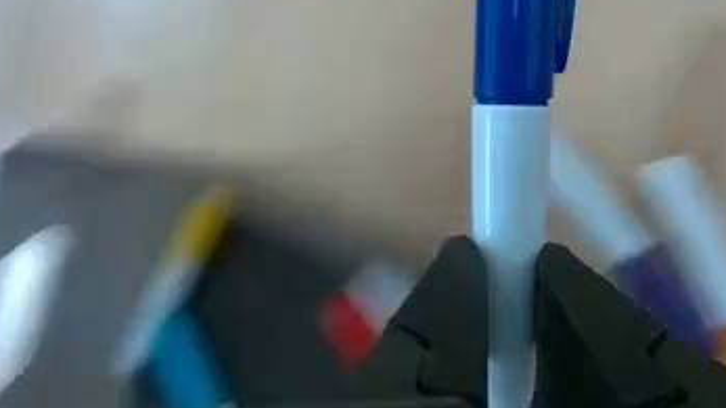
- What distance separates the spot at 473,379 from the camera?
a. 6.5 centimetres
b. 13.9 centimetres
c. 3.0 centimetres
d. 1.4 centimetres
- a
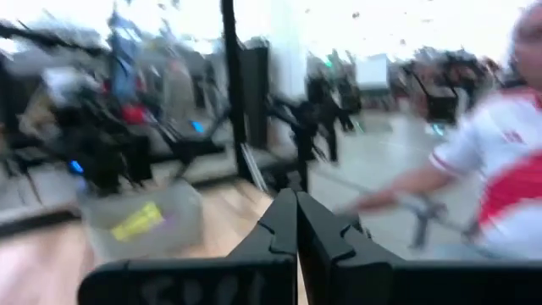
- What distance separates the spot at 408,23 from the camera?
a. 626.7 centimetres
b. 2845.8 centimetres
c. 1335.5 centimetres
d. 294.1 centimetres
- d
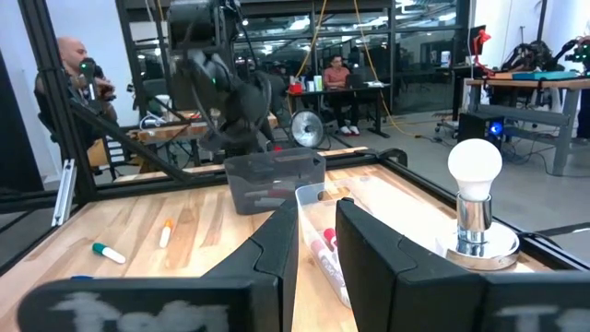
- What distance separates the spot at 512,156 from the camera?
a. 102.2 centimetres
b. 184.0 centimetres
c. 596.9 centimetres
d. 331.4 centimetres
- d
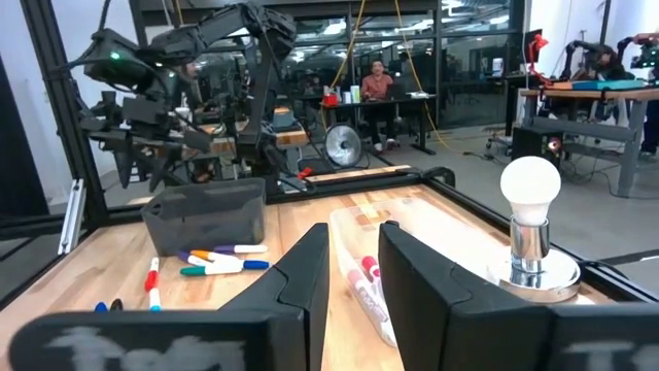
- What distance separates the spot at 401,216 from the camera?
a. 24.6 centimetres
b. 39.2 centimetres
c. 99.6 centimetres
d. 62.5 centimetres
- d
